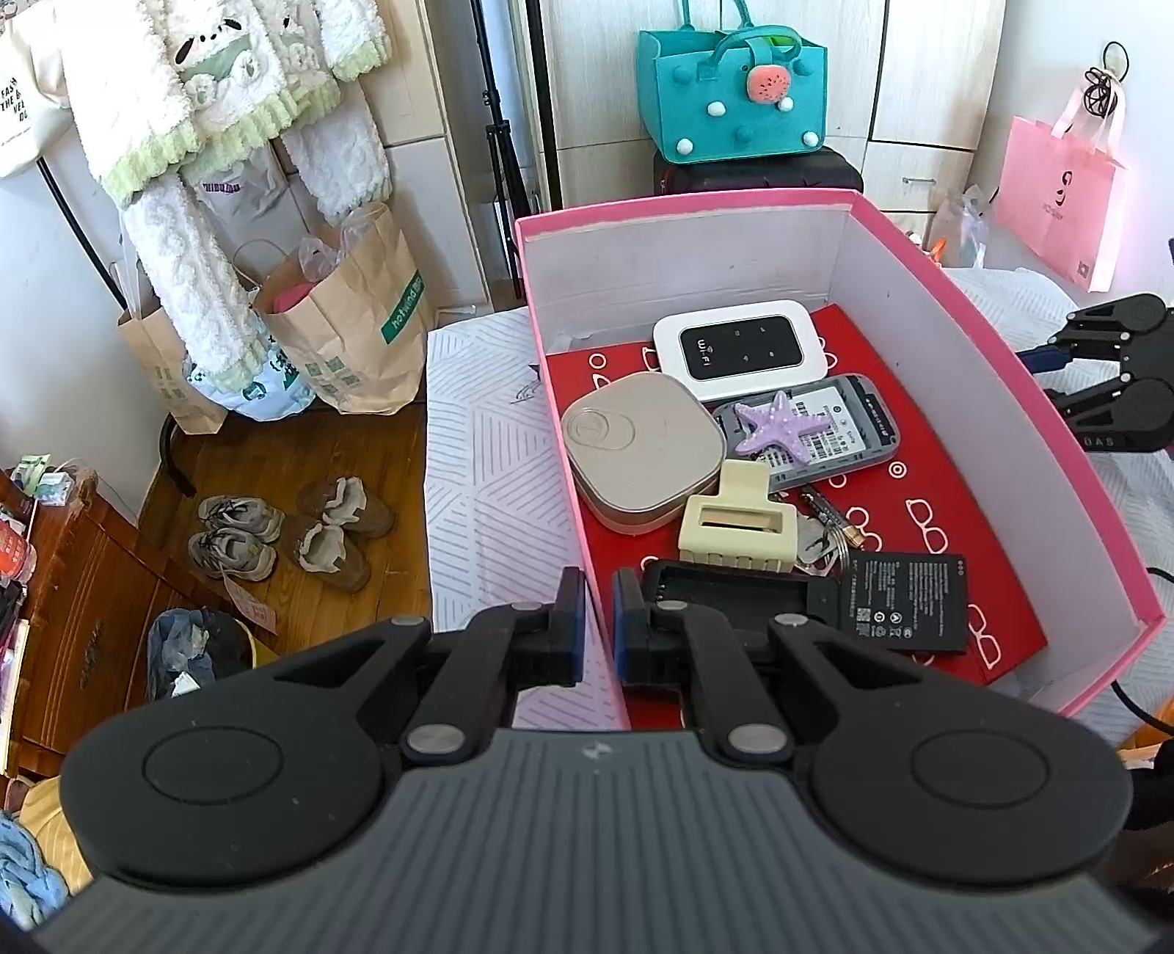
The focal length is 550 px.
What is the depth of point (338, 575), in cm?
94.5
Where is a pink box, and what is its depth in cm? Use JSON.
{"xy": [935, 330], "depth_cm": 24.1}
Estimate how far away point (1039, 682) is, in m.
0.18
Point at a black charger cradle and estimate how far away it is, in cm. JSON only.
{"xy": [723, 591], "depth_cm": 22.5}
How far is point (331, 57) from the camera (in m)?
0.63
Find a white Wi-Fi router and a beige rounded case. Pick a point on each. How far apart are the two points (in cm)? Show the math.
White Wi-Fi router: pixel (738, 349), depth ≈ 31.1 cm
Beige rounded case: pixel (643, 448), depth ≈ 26.9 cm
Offset in the image plane ≈ 8.4 cm
Depth offset = 31.1 - 26.9 = 4.2 cm
Total distance = √(offset in the image plane² + depth offset²) = √(8.4² + 4.2²) = 9.4 cm
